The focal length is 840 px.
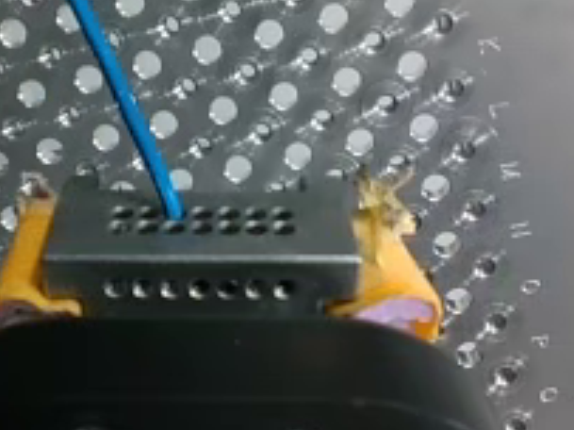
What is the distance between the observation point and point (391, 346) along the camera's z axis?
0.087 m

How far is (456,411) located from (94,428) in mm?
34

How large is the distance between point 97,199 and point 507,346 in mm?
205

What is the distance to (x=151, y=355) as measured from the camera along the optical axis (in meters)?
0.083

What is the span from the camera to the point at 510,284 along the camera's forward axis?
29.0cm

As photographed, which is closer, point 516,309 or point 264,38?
point 264,38

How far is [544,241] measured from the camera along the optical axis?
0.935 ft

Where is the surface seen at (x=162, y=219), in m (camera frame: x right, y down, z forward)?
(-0.018, 0.001, 0.122)

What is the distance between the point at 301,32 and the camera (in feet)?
0.866

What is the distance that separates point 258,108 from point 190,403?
0.200m

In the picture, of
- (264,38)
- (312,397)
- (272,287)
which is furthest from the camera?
(264,38)

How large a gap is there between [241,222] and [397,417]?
0.050m

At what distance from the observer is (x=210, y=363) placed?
3.26 inches

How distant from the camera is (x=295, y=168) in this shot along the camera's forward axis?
0.914 ft

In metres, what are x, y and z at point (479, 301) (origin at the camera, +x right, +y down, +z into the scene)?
(0.063, 0.028, 0.292)

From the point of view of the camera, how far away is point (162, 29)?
0.866 ft

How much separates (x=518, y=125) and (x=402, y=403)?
20.6 cm

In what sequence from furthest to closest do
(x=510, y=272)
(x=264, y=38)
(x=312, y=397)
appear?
(x=510, y=272), (x=264, y=38), (x=312, y=397)

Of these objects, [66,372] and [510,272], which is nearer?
[66,372]

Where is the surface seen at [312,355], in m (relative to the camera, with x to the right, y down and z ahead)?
(0.002, 0.014, 0.084)

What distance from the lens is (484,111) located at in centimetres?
27.1

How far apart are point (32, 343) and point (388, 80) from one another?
0.200m

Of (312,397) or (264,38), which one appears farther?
(264,38)
